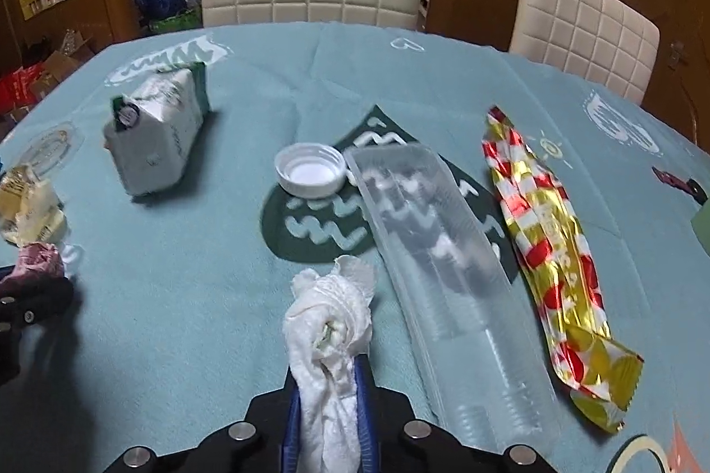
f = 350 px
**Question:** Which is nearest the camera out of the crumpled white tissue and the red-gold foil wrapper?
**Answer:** The crumpled white tissue is nearer.

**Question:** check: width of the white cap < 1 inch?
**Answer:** no

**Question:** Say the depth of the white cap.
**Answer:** 8 inches or so.

